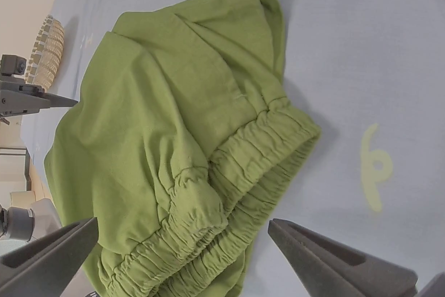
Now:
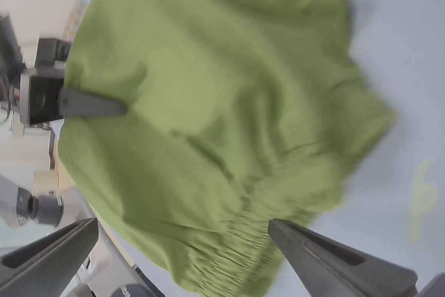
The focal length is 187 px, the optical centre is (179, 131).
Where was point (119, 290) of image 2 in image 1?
[88, 296]
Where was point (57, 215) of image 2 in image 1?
[29, 227]
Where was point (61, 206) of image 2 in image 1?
[32, 218]
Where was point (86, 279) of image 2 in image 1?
hidden
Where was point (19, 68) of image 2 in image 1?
out of view
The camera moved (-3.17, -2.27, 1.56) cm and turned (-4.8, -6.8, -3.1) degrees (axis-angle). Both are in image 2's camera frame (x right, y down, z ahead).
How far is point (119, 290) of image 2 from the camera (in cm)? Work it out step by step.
In image 1: (88, 296)
Lens distortion: too large to triangulate
Depth by eye ≈ 23.9 cm
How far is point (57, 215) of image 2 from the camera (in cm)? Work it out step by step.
In image 1: (29, 227)
Lens distortion: too large to triangulate
Depth by eye ≈ 39.5 cm
